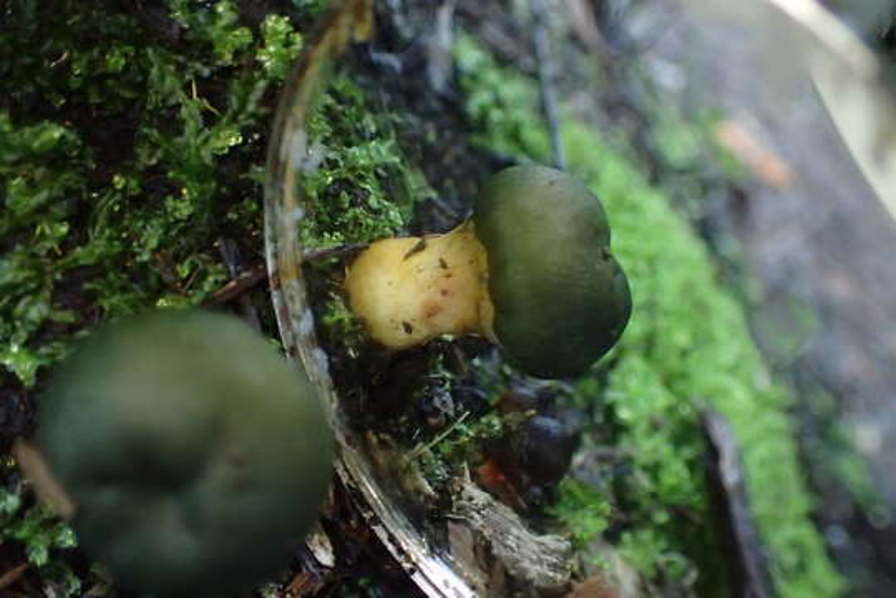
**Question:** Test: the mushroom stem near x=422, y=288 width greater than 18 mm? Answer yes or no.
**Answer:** No

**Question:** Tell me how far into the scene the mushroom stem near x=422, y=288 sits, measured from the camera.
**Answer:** Approx. 108 mm

